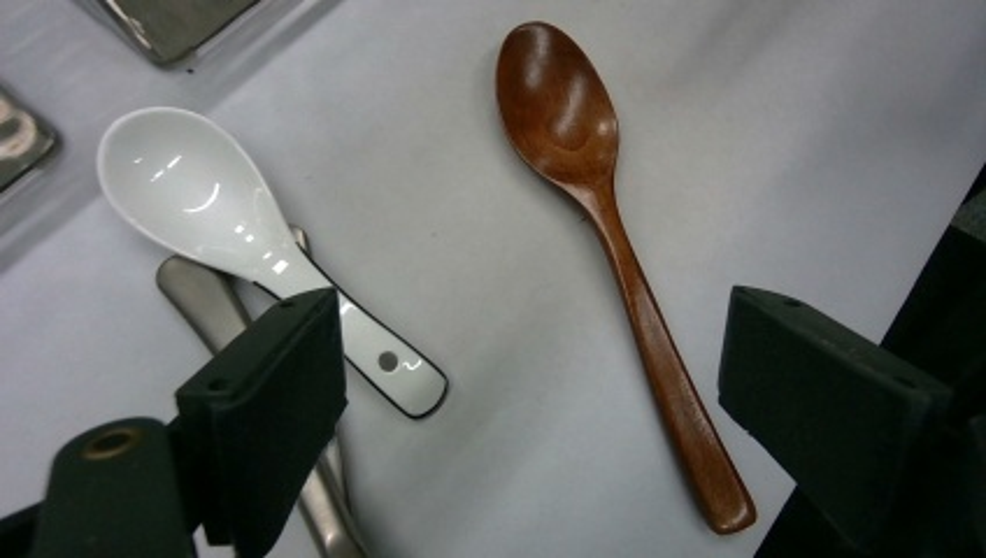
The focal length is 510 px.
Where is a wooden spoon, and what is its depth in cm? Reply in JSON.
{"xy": [552, 98], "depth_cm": 17.7}
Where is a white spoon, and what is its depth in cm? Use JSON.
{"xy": [182, 182], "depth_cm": 16.6}
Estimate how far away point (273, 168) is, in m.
0.18
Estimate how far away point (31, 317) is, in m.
0.16
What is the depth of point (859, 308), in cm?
17.8
